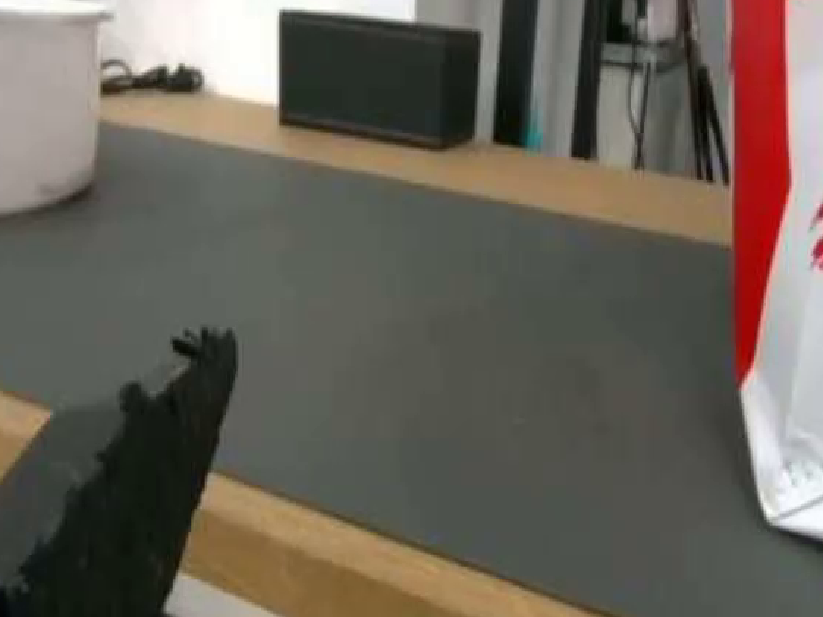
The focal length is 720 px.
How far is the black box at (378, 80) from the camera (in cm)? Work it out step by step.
Physical size ≈ 22.6 cm
Endpoints: (278, 69), (477, 91)
Apparent size = sqrt((477 - 278)^2 + (91 - 69)^2) = 200 px
Depth = focal length * physical size / apparent size = 720 * 22.6 / 200 = 81.4 cm
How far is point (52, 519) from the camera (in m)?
0.077
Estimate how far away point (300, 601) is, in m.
0.261
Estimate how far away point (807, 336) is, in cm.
24.0
